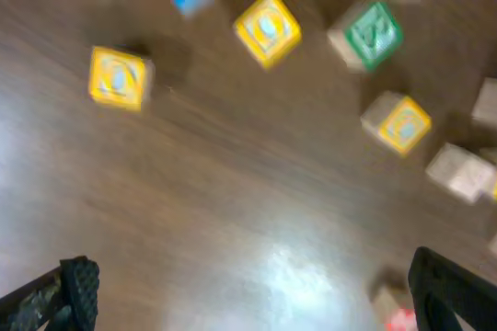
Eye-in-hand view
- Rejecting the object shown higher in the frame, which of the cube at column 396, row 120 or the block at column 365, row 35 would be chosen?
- the cube
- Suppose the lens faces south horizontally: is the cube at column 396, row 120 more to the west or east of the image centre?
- west
